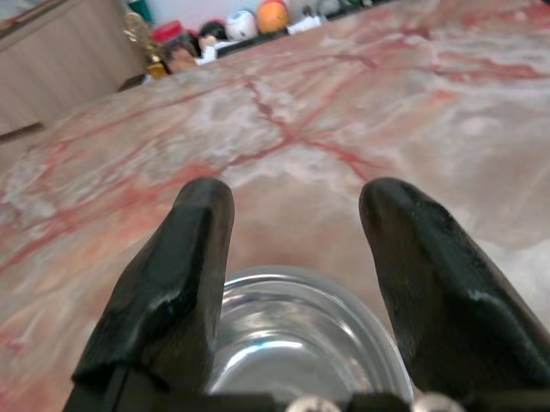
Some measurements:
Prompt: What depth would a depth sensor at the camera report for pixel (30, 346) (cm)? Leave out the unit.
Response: 29.3

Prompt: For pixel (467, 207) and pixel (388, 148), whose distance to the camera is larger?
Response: pixel (388, 148)

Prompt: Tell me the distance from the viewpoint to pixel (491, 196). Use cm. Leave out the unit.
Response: 23.7

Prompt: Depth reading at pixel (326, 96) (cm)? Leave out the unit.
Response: 41.6

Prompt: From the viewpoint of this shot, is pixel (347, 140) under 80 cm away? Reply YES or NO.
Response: YES

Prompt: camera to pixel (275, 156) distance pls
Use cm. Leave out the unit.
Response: 36.5

